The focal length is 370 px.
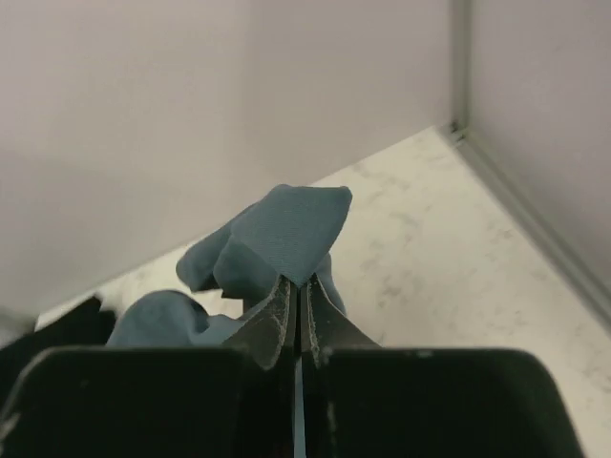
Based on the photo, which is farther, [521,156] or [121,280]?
[121,280]

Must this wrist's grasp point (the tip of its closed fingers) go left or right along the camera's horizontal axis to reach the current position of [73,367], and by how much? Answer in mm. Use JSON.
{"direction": "left", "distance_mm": 19}

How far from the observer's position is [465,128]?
83.4 cm

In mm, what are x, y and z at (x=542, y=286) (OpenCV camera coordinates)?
(389, 92, 600)

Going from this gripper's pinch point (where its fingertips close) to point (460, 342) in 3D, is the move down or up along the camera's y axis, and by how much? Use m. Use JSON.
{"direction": "down", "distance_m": 0.161}

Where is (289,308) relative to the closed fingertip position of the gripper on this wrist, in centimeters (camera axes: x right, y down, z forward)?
(-0.2, 0.1, -4.5)

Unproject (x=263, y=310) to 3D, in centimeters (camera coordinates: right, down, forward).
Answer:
(-1.1, 2.2, 10.4)

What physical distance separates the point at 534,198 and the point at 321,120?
43.0 cm

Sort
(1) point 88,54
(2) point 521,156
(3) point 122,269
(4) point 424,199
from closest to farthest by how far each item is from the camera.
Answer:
(1) point 88,54
(2) point 521,156
(4) point 424,199
(3) point 122,269

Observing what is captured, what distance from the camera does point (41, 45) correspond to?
20.67 inches

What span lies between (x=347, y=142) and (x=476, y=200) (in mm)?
293

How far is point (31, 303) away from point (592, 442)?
1153mm

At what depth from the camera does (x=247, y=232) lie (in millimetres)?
153

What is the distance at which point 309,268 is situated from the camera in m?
0.14

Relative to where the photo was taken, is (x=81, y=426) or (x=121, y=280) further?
(x=121, y=280)

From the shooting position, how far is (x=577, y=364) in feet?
1.75

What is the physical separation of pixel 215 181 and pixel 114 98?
25.3cm

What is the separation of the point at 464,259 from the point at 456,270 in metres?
0.03

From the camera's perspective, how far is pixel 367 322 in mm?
670

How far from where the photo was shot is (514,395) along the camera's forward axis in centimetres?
3.2

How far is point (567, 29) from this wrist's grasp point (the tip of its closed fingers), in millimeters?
524

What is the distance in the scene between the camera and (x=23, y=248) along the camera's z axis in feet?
2.59

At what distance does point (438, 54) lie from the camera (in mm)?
713

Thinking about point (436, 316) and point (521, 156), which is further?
point (521, 156)

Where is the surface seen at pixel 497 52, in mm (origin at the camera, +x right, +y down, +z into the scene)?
(320, -293, 607)

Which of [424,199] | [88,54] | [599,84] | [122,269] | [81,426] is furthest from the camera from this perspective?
[122,269]
